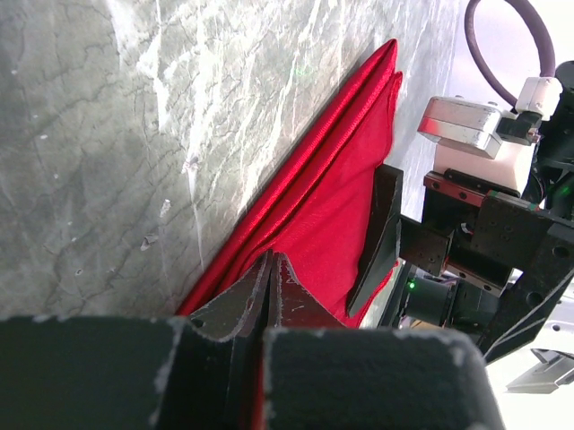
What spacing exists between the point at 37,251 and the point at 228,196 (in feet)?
0.202

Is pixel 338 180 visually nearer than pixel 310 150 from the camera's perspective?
No

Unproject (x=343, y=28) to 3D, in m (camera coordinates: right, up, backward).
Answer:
(0.029, 0.093, -0.171)

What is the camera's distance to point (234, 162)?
0.122m

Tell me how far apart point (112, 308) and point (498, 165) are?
225mm

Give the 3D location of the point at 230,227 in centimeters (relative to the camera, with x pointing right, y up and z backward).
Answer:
(-2.0, -0.4, -12.8)

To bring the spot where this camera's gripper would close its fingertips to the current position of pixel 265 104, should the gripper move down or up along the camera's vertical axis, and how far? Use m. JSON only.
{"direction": "up", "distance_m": 0.059}

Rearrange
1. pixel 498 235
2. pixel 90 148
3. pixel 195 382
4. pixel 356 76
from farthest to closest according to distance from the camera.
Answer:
pixel 498 235 > pixel 356 76 > pixel 90 148 > pixel 195 382

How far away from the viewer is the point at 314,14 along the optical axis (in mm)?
145

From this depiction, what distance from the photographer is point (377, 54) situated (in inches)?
7.93

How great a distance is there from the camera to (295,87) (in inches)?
5.72

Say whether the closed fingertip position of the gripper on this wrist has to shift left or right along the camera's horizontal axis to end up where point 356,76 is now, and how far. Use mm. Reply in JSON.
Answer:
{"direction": "right", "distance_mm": 44}

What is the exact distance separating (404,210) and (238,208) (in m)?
0.344

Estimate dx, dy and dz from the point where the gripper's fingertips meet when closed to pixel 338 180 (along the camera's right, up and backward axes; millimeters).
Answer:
(35, 38, -43)

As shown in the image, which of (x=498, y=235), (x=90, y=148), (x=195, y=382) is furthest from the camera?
(x=498, y=235)

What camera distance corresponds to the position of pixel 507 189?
8.92 inches

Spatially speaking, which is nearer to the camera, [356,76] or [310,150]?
[310,150]

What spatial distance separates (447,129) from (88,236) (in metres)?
0.197

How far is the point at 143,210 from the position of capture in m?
0.094

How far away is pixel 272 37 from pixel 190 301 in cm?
9.6

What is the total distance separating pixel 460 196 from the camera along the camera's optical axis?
0.247 m

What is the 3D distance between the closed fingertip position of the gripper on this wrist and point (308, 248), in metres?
0.041

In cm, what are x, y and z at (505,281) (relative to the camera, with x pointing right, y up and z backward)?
(16.6, -4.9, -26.3)

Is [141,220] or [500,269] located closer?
[141,220]

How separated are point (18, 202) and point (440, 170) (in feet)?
0.839

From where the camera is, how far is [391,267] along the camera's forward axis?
0.312m

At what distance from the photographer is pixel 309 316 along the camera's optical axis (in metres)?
0.080
